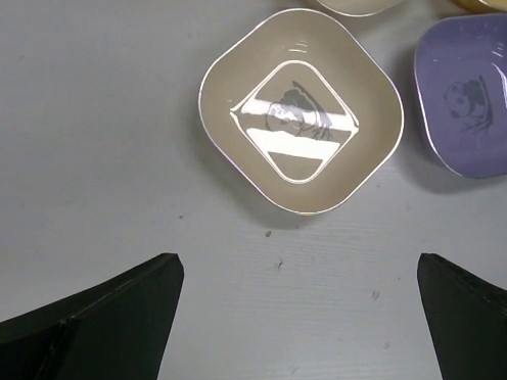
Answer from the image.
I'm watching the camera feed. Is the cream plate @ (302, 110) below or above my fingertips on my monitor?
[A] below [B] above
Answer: [B]
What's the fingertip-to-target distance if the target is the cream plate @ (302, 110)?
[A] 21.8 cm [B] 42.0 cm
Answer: [A]
